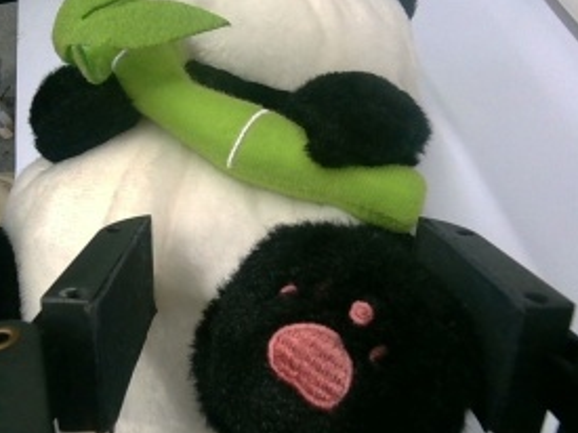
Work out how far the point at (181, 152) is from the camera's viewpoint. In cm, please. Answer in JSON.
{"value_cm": 13.8}

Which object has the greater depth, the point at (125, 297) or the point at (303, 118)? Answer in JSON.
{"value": "point at (303, 118)"}

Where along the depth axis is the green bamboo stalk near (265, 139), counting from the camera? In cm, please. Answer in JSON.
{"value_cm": 12.4}

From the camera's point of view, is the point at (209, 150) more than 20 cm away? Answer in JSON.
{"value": false}

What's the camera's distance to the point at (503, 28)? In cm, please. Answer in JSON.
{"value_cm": 27.6}

